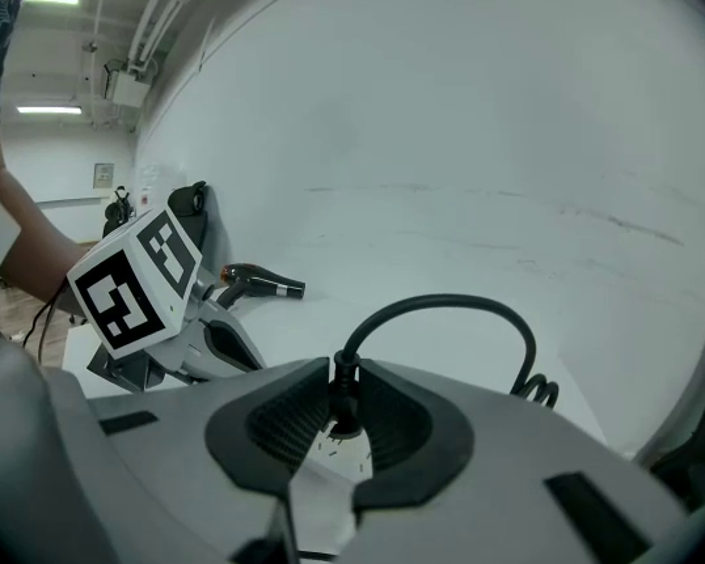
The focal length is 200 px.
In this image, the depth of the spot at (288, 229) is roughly 23 inches.
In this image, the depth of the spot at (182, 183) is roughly 37 inches.
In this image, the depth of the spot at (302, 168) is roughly 20 inches.
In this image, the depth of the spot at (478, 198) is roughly 13 inches.
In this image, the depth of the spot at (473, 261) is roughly 15 inches.
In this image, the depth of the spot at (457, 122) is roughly 12 inches.
